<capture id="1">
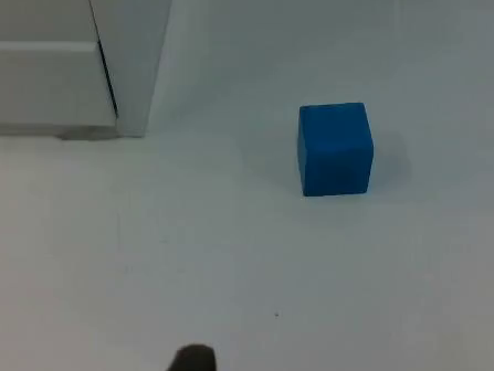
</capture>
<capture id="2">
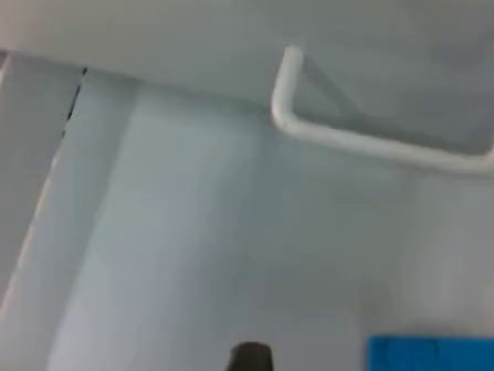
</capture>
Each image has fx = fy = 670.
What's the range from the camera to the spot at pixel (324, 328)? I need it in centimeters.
about 30.1 cm
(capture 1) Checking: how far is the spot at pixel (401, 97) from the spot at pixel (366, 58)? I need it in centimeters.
about 6.0 cm
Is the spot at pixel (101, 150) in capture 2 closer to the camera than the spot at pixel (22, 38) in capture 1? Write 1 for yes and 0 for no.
1
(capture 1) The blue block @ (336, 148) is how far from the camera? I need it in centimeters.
about 47.8 cm
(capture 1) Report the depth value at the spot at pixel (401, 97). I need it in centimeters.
about 58.8 cm
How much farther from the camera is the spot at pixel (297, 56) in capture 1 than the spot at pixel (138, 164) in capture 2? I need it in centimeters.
30.3 cm
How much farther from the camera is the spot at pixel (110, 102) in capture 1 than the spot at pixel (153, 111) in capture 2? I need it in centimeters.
20.9 cm
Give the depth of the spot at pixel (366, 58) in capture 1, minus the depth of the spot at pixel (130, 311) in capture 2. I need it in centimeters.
31.0 cm
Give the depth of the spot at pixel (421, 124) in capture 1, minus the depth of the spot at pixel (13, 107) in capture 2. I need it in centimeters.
28.1 cm
